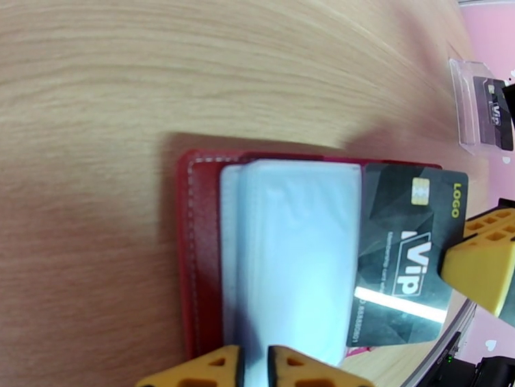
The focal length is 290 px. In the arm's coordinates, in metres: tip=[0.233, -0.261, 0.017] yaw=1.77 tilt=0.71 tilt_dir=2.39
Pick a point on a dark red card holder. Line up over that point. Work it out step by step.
Dark red card holder: pixel (197, 254)
Where the gripper would land: (255, 352)
Gap right in the picture ≈ -0.019 m
Gap up in the picture ≈ 0.037 m
Picture right, in the arm's axes = (cos(yaw), sin(yaw)) = (cos(1.77), sin(1.77)) = (-0.198, 0.980)
Picture up, in the arm's axes = (-sin(yaw), cos(yaw)) = (-0.980, -0.198)
Move = gap right · picture right + gap up · picture up = -0.019 · (-0.198, 0.980) + 0.037 · (-0.980, -0.198) = (-0.032, -0.026) m
Goal = tip + move = (0.233, -0.261) + (-0.032, -0.026) = (0.201, -0.287) m
Length of the move = √((-0.032)² + (-0.026)²) = 0.041 m
Lined up before moving (within 0.02 m)? 0.041 ≥ 0.02, so no
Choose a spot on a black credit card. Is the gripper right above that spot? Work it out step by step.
Black credit card: pixel (403, 261)
Where the gripper would land: (255, 352)
Gap right in the picture ≈ 0.066 m
Gap up in the picture ≈ 0.025 m
Picture right, in the arm's axes = (cos(yaw), sin(yaw)) = (cos(1.77), sin(1.77)) = (-0.198, 0.980)
Picture up, in the arm's axes = (-sin(yaw), cos(yaw)) = (-0.980, -0.198)
Move = gap right · picture right + gap up · picture up = 0.066 · (-0.198, 0.980) + 0.025 · (-0.980, -0.198) = (-0.038, 0.060) m
Goal = tip + move = (0.233, -0.261) + (-0.038, 0.060) = (0.195, -0.201) m
Length of the move = √((-0.038)² + 0.060²) = 0.071 m
Lined up (within 0.02 m)? 0.071 ≥ 0.02, so no
